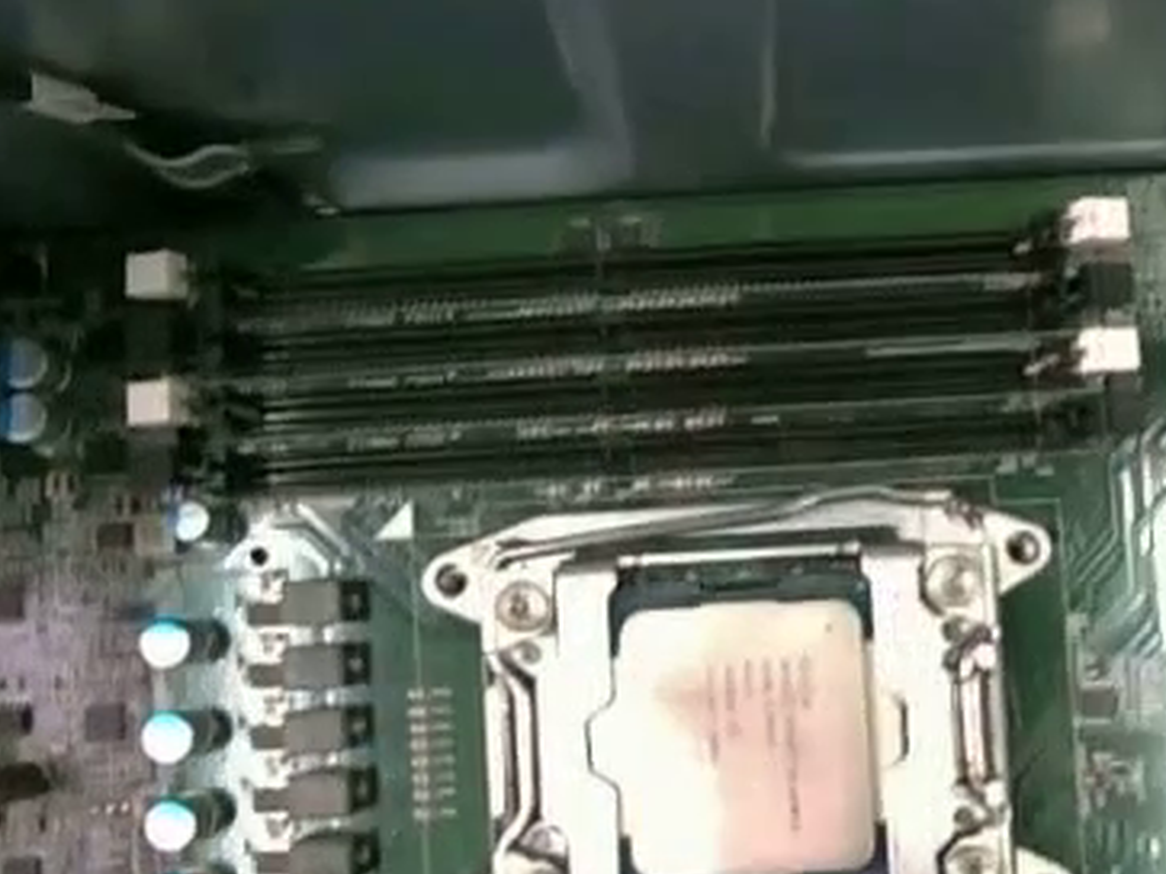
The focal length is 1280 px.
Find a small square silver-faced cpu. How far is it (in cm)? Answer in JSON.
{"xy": [746, 721], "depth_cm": 20.1}
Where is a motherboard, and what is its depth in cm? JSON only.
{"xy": [326, 673], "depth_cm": 20.3}
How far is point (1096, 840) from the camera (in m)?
0.208
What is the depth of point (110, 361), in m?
0.213
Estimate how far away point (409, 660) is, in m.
0.209
